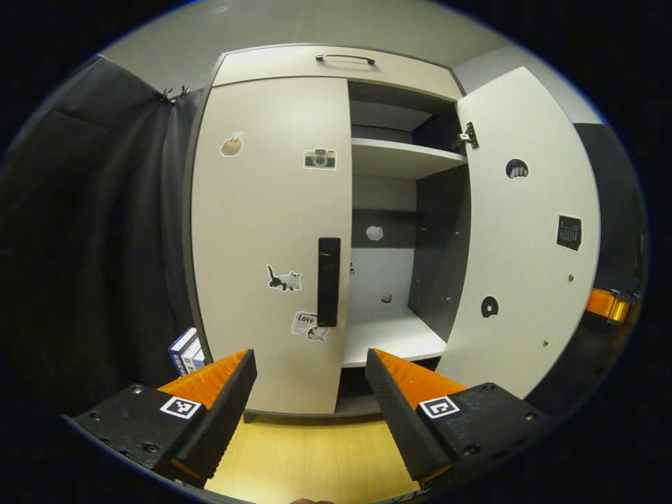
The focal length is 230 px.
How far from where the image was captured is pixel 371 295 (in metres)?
0.655

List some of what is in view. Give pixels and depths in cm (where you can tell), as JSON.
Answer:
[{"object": "black vertical handle", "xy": [329, 281], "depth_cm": 29.5}, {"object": "bar handle", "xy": [345, 57]}, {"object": "shelves", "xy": [404, 158], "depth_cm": 40.3}]

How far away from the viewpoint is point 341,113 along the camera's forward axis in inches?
11.63

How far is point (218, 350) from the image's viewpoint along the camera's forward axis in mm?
331

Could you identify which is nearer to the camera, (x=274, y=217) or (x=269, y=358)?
(x=274, y=217)

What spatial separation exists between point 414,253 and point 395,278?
0.346 ft

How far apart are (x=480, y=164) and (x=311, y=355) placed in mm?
490

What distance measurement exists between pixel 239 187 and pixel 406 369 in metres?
0.317

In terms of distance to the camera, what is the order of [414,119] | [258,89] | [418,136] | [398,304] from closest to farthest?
[258,89]
[414,119]
[418,136]
[398,304]

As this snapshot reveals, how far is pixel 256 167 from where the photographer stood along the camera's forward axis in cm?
29.2

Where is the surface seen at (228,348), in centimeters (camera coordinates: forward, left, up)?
(33.3, 18.8, -19.8)

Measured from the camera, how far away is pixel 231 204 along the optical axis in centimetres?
29.5

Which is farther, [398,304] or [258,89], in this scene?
[398,304]

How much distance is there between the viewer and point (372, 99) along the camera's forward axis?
1.233ft

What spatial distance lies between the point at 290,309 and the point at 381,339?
0.268 m

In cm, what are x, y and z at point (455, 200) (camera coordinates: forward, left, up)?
(42.6, -26.2, 12.5)

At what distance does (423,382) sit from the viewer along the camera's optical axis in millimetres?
95

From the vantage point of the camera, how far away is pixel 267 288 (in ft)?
1.060
